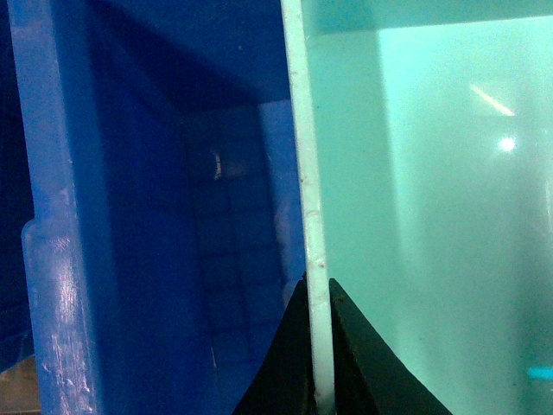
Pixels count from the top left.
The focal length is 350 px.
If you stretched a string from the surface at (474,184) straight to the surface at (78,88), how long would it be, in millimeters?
181 millimetres

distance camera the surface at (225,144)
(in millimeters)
296 millimetres

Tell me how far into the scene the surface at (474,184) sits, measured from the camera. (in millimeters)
168 millimetres

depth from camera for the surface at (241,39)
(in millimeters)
199 millimetres

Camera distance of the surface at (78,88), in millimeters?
140 millimetres

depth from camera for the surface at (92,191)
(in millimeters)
139 millimetres

